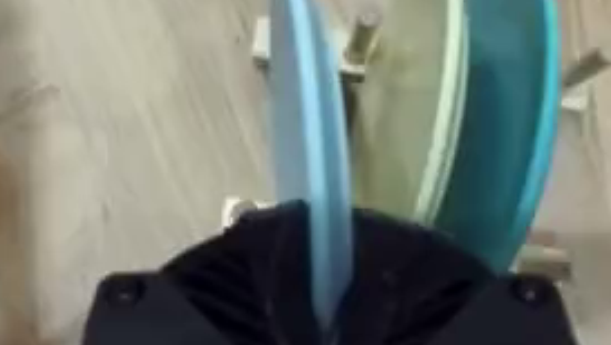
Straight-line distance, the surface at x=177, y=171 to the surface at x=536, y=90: 15.3 centimeters.
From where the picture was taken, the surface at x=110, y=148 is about 31.5 centimeters away.
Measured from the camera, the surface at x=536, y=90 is 20.7 centimeters away.
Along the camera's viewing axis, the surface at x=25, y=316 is 31.0 centimeters out.
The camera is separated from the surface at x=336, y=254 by 16.4 centimeters.
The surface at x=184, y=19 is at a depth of 32.0 centimeters.
